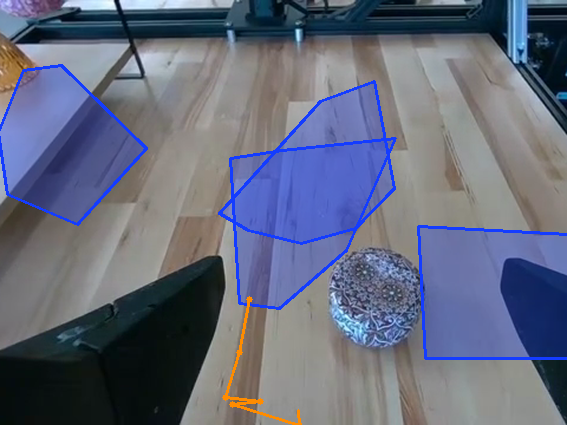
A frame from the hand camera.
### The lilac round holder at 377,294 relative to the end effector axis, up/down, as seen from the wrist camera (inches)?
3 down

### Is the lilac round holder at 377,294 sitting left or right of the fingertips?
right

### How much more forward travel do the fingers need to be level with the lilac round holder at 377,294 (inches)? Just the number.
5

